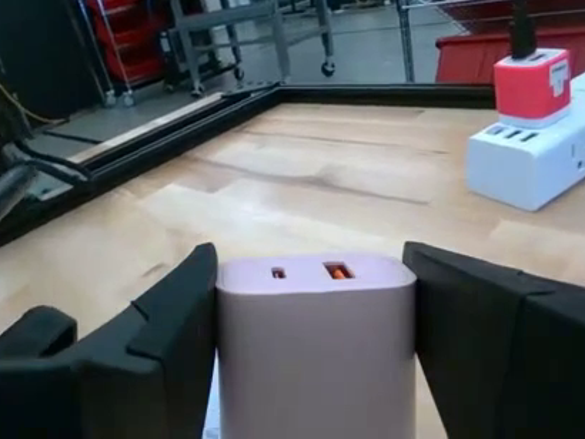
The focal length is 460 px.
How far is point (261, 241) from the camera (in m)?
0.312
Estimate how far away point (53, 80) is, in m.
4.393
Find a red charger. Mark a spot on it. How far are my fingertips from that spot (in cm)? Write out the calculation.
Where the fingertips would meet: pixel (299, 263), depth ≈ 10.9 cm
Red charger: pixel (532, 77), depth ≈ 26.2 cm
Ahead = object depth − fingertip depth = 26.2 − 10.9 = 15.3 cm
Right of the fingertips ≈ 14.9 cm
Down from the fingertips ≈ -8.0 cm
Distance = √(ahead² + right² + down²) = √(15.3² + 14.9² + (-8.0)²) = 22.8 cm
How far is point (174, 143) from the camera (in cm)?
52.2
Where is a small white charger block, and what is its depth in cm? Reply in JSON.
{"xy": [530, 163], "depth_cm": 25.8}
